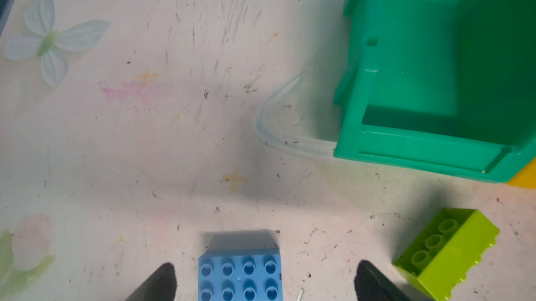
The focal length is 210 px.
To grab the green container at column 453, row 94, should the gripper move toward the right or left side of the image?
right
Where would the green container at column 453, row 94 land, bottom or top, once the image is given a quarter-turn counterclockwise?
top
